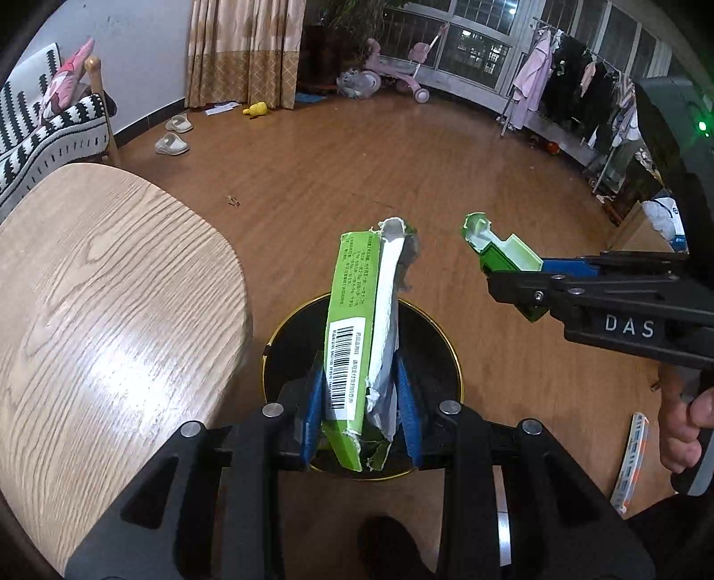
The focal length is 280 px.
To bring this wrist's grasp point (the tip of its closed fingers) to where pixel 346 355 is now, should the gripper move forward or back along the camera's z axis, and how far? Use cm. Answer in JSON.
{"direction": "back", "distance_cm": 2.8}

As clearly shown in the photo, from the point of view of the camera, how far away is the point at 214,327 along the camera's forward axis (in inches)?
4.47

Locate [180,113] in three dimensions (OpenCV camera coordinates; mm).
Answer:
(-1238, -1232, 1324)

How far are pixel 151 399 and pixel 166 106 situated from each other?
6.894 ft

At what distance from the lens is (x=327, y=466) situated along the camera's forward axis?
248mm

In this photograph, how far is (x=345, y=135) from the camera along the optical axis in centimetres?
123.8

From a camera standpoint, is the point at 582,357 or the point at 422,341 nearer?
the point at 422,341

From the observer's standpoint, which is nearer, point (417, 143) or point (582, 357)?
point (582, 357)

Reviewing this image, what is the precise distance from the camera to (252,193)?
856 mm

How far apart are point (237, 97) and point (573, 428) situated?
2378 mm

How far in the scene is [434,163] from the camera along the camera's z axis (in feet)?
3.936

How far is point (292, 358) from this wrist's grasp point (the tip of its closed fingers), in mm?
238

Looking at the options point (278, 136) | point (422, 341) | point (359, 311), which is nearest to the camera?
point (359, 311)

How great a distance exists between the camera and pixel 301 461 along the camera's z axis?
0.201 feet

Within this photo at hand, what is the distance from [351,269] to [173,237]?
11.4cm

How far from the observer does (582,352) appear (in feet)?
2.253

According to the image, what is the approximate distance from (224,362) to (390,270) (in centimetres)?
8.3

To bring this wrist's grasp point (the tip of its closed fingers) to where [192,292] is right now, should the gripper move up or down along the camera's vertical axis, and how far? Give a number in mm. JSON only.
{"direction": "up", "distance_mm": 33}

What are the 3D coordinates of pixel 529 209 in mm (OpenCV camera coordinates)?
(864, -400, 1141)

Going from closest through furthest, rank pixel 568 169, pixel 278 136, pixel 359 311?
pixel 359 311 → pixel 278 136 → pixel 568 169

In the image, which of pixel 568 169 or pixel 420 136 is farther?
pixel 568 169

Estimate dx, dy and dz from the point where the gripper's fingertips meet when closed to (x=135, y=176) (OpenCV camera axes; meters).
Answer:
(-0.204, -0.138, 0.044)

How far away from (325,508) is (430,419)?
49.3 cm

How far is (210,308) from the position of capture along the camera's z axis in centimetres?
11.9

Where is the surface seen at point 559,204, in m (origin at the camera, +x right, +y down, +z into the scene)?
(1.253, -0.527, 1.304)

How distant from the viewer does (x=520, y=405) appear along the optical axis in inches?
22.09

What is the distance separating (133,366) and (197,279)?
0.057 metres
